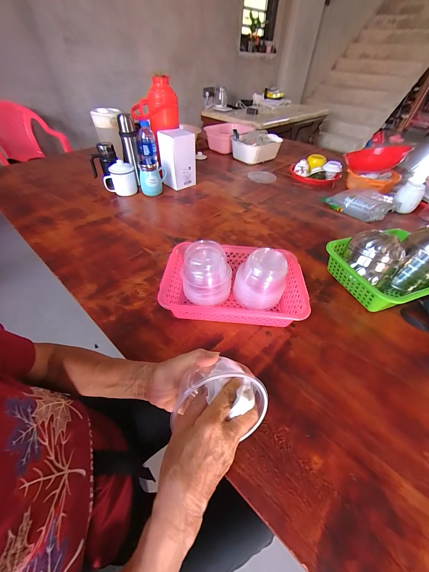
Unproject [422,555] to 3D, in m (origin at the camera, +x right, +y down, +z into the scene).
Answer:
(0.258, 0.333, 0.275)

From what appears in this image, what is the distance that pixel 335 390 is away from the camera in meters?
0.406

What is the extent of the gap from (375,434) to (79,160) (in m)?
1.546

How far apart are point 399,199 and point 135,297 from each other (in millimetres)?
1060

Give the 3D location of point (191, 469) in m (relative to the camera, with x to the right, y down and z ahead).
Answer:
(-0.021, 0.169, 0.205)

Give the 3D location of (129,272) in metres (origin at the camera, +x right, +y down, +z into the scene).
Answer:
(-0.232, -0.036, 0.604)

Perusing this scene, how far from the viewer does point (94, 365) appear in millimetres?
330

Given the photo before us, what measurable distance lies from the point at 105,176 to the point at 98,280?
21.18 inches

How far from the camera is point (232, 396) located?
0.851 ft

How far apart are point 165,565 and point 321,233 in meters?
0.834

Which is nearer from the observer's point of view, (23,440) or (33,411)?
(23,440)

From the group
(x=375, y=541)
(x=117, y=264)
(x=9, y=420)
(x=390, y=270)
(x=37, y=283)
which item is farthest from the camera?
(x=37, y=283)

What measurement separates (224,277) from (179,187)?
66.4cm

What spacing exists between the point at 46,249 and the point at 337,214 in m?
1.035

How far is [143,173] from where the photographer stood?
2.844ft

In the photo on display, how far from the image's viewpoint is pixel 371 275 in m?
0.527

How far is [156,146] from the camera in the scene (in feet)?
3.025

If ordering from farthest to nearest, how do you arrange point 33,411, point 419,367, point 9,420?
point 419,367 > point 33,411 > point 9,420

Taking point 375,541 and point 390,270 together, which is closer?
point 375,541

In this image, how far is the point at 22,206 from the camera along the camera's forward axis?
86.0cm

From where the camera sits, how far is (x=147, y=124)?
0.872m

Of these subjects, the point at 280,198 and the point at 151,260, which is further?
the point at 280,198

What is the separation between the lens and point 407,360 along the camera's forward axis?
0.454 m
